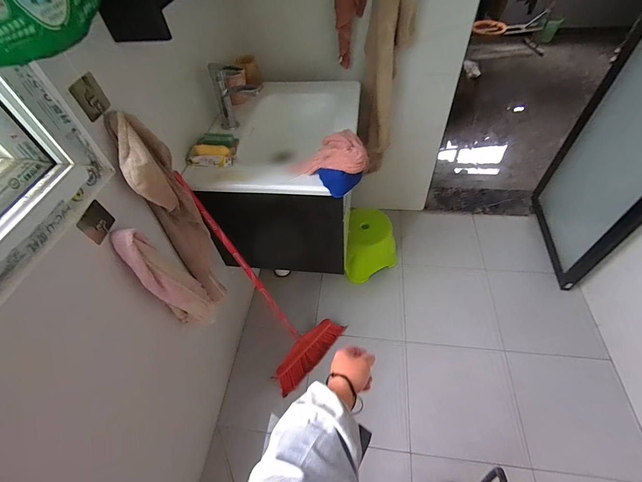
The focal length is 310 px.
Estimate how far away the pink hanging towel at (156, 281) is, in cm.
78.1
